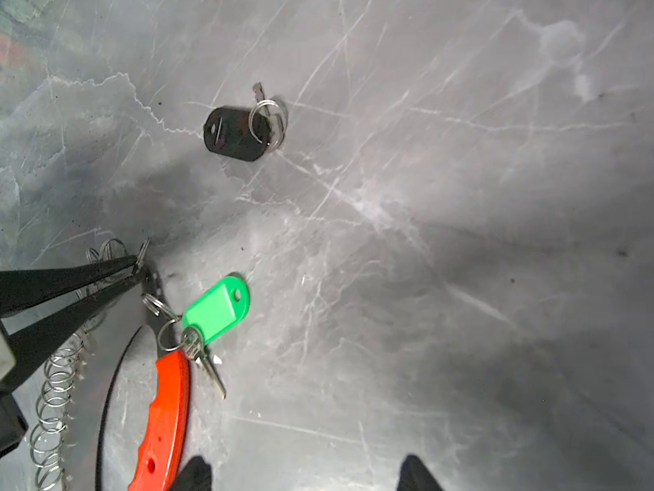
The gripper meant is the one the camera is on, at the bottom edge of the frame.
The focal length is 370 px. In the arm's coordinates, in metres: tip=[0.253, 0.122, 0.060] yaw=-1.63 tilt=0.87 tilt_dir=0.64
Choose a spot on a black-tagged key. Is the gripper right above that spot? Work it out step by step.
Black-tagged key: at (233, 131)
Going straight down, the gripper lands at: (297, 473)
Offset right in the picture ≈ -0.069 m
Offset up in the picture ≈ 0.125 m
Picture right, in the arm's axes = (cos(yaw), sin(yaw)) = (cos(-1.63), sin(-1.63)) = (-0.059, -0.998)
Picture up, in the arm's axes = (-sin(yaw), cos(yaw)) = (0.998, -0.059)
Move = offset right × picture right + offset up × picture up = -0.069 × (-0.059, -0.998) + 0.125 × (0.998, -0.059) = (0.129, 0.061) m
Target = tip + move = (0.253, 0.122) + (0.129, 0.061) = (0.382, 0.183) m
Distance to move = √(0.129² + 0.061²) = 0.143 m
Lined up (within 0.02 m)? 0.143 ≥ 0.02, so no
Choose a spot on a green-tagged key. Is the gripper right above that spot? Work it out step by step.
Green-tagged key: at (216, 301)
Going straight down, the gripper lands at: (297, 473)
Offset right in the picture ≈ -0.080 m
Offset up in the picture ≈ 0.046 m
Picture right, in the arm's axes = (cos(yaw), sin(yaw)) = (cos(-1.63), sin(-1.63)) = (-0.059, -0.998)
Picture up, in the arm's axes = (-sin(yaw), cos(yaw)) = (0.998, -0.059)
Move = offset right × picture right + offset up × picture up = -0.080 × (-0.059, -0.998) + 0.046 × (0.998, -0.059) = (0.051, 0.077) m
Target = tip + move = (0.253, 0.122) + (0.051, 0.077) = (0.304, 0.199) m
Distance to move = √(0.051² + 0.077²) = 0.092 m
Lined up (within 0.02 m)? 0.092 ≥ 0.02, so no
